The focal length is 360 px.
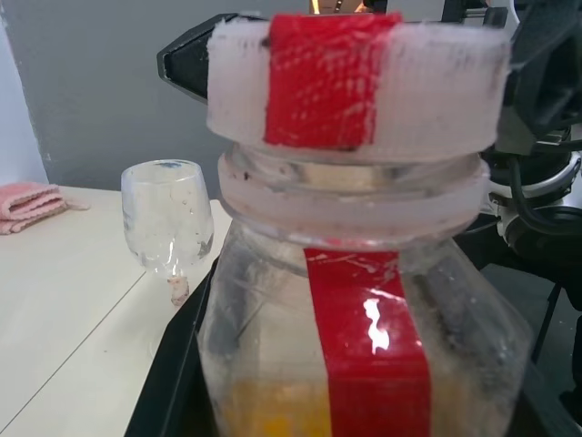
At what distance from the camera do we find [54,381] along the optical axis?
0.30 m

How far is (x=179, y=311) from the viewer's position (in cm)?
7.3

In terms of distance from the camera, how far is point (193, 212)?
0.27 metres

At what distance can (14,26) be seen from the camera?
2.166ft

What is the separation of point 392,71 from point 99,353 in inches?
14.35

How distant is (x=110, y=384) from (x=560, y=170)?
384mm

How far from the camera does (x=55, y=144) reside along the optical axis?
76.2 cm

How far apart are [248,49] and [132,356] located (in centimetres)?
33.7

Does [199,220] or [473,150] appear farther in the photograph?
[199,220]

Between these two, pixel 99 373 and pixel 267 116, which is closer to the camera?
pixel 267 116

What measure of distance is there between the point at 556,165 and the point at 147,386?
0.28m

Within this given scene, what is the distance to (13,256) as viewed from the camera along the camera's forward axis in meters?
0.47

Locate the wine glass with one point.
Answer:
[168,219]

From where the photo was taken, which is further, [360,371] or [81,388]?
[81,388]

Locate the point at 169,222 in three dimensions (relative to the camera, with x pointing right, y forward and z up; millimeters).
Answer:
(-91, 261, -2)

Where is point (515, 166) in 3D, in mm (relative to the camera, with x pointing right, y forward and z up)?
(145, 233, 35)

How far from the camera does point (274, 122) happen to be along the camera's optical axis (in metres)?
0.06

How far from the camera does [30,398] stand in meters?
0.28
